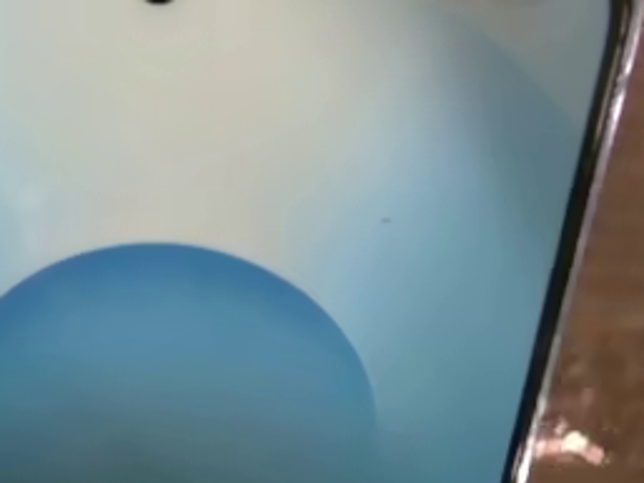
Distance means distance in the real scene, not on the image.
[INFO] distance between the spot at pixel [98, 364] and the spot at pixel [244, 396]: 0.6 inches.
[INFO] the spot at pixel [555, 131] observed depth: 2.8 inches.
[INFO] depth reading for the spot at pixel [98, 364]: 2.9 inches.
[INFO] depth at the spot at pixel [106, 436]: 3.0 inches.
[INFO] the spot at pixel [16, 404] observed depth: 2.9 inches.
[INFO] range to the spot at pixel [13, 289]: 2.7 inches.
[INFO] lens-to-spot at pixel [254, 111] distance: 2.6 inches.
